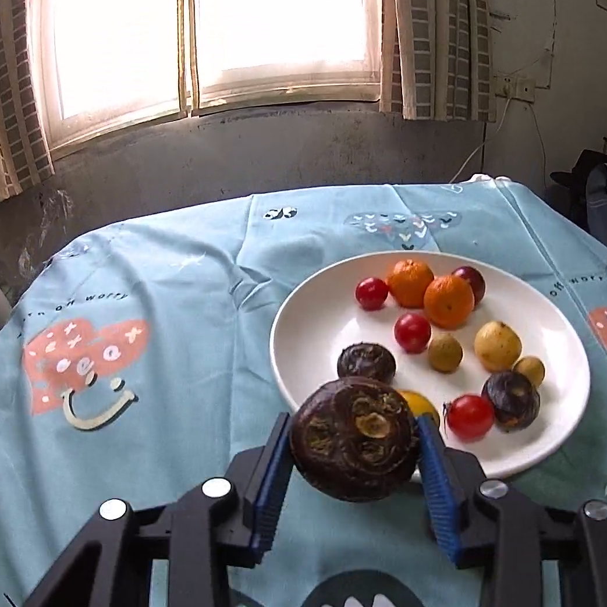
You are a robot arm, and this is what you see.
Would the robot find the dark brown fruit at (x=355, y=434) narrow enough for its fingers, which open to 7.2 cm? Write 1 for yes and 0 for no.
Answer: 1
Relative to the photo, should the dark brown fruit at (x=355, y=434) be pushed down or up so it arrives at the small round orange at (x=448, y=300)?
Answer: up
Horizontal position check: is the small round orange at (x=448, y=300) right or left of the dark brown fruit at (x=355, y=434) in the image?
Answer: right
